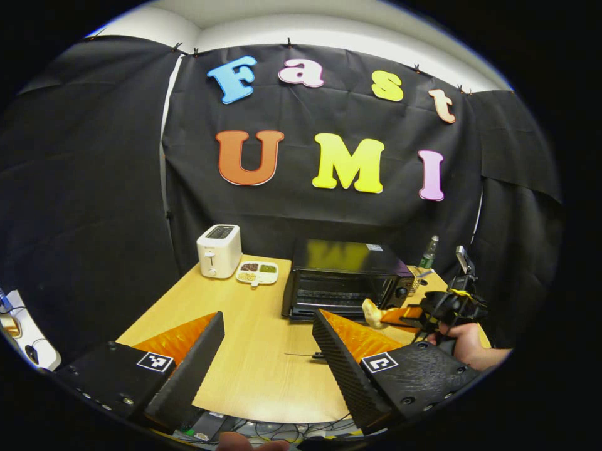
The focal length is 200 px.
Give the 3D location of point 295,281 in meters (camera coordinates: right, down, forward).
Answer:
(-0.011, 0.140, 0.426)

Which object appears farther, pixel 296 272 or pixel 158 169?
pixel 158 169

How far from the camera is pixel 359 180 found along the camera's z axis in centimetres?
83.4

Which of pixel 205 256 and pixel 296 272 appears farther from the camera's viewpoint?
pixel 205 256

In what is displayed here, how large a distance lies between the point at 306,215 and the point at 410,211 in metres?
0.499

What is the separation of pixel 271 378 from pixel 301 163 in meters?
0.827

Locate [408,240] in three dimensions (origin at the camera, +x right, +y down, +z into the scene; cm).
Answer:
(53.0, 7.7, 87.9)

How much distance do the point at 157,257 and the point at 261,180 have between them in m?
0.611

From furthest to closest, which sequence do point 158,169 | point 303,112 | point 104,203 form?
point 303,112 > point 158,169 > point 104,203

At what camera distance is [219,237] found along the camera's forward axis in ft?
1.957

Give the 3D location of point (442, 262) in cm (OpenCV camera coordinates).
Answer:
(80.7, 22.5, 90.5)

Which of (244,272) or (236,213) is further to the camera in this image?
(236,213)

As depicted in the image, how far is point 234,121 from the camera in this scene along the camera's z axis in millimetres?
730

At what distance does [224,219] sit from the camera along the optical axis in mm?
819

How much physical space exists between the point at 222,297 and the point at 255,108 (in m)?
0.858

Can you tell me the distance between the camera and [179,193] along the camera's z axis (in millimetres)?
760

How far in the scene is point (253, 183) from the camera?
80.9 centimetres

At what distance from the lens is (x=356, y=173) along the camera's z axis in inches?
32.55

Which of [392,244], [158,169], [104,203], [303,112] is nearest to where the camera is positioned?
[104,203]

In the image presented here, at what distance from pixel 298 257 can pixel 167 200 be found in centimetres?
66.6

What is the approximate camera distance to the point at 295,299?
0.452 metres

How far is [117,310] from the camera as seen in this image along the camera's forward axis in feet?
1.512

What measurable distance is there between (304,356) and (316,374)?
2.37 inches
